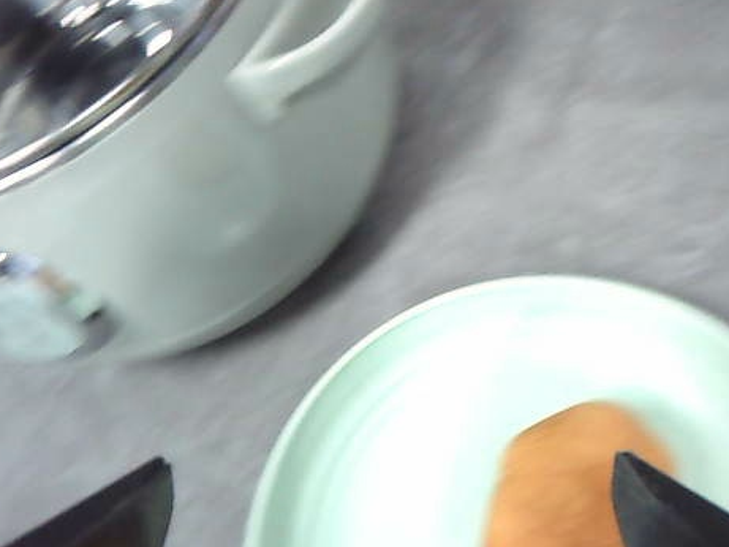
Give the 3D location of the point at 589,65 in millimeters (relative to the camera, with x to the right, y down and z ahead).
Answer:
(106, -98, 341)

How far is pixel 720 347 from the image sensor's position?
0.23m

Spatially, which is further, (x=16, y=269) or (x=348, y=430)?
(x=348, y=430)

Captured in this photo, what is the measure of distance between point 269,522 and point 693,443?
15.3 cm

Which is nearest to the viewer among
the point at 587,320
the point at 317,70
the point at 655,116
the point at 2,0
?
the point at 317,70

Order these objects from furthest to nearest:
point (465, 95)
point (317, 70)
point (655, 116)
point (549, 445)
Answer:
1. point (465, 95)
2. point (655, 116)
3. point (317, 70)
4. point (549, 445)

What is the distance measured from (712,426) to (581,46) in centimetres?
19.5

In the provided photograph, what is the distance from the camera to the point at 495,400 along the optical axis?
27.2 cm

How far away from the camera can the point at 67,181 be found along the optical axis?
0.23 meters

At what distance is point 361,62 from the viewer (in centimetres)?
28.0

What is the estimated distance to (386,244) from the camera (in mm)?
331

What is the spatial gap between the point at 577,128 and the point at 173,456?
0.23 m

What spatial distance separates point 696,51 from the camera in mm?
324

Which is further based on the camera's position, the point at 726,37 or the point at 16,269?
the point at 726,37

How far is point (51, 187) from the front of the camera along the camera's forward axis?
0.737ft

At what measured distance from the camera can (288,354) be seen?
12.60 inches

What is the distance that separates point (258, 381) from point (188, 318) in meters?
0.05

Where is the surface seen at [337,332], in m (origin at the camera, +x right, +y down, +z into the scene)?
(-0.012, 0.026, 0.317)

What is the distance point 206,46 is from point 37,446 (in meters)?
0.22

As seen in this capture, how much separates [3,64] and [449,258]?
0.862 feet

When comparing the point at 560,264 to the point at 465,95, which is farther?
the point at 465,95

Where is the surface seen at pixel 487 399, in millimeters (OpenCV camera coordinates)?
(48, 49, 273)

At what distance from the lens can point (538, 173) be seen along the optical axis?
0.32 metres
